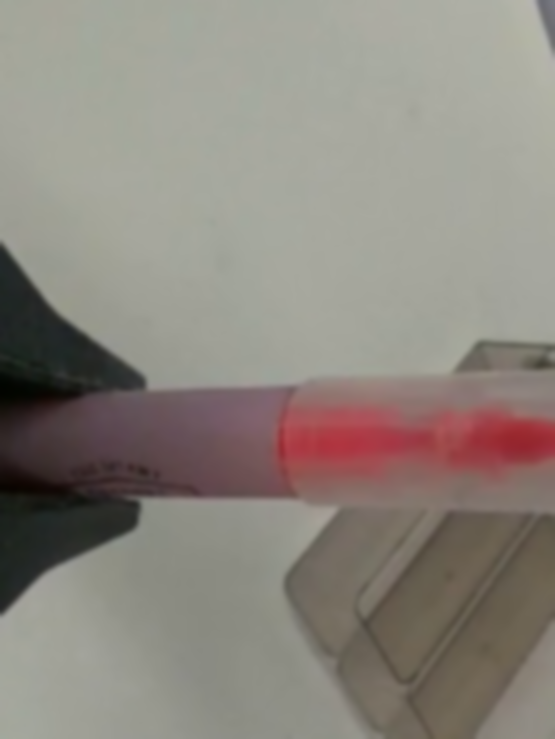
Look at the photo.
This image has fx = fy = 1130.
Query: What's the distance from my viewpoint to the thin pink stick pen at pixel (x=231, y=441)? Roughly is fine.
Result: Its depth is about 10 centimetres.
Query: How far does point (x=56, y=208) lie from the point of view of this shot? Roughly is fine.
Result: 54 centimetres or so.
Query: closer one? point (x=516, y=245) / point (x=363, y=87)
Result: It's point (x=363, y=87).
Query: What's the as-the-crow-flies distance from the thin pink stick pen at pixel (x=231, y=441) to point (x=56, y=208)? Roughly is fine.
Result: approx 45 centimetres
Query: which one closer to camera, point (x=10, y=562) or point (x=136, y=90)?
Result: It looks like point (x=10, y=562) is nearer.
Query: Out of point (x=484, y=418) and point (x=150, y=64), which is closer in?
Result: Point (x=484, y=418) is nearer the lens.
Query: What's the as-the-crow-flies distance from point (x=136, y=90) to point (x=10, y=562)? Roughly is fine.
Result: approx 49 centimetres
